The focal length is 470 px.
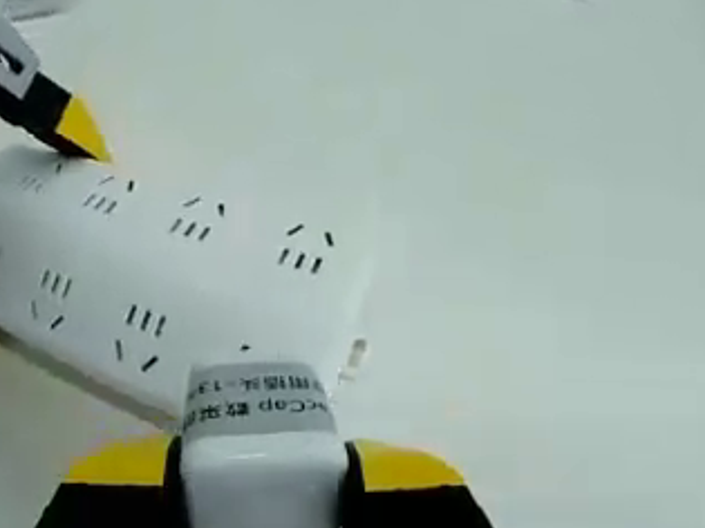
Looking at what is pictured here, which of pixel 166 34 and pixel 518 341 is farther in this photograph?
pixel 166 34

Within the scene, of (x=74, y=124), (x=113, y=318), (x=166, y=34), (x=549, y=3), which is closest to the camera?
(x=113, y=318)

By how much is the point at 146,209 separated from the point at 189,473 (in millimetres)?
129

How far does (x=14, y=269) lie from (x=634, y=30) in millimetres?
446

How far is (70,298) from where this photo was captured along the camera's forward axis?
0.163 metres

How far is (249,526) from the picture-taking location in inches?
3.41

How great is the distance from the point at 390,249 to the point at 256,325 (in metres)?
0.074

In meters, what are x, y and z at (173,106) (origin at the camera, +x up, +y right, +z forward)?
(0.089, -0.099, 0.242)

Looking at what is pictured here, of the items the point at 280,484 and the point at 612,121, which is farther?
the point at 612,121

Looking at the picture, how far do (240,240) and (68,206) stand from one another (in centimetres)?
8.2

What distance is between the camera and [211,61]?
10.21 inches

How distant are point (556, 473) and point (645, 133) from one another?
20.8 centimetres

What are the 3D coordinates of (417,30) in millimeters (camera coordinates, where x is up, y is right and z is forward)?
(148, 47, 277)

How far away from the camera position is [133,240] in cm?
17.1

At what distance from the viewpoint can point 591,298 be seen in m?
0.201

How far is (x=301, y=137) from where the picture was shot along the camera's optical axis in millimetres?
233

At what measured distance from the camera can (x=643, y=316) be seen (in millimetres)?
198

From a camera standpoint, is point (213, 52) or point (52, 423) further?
point (213, 52)

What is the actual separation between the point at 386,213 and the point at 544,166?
0.093 meters

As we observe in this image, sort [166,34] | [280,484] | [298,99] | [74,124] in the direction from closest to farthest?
[280,484] → [74,124] → [298,99] → [166,34]

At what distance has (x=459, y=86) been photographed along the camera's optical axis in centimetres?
25.5

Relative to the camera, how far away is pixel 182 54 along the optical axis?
0.263m

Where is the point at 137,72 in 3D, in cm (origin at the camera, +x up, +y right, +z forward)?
(12.0, -13.0, 25.6)
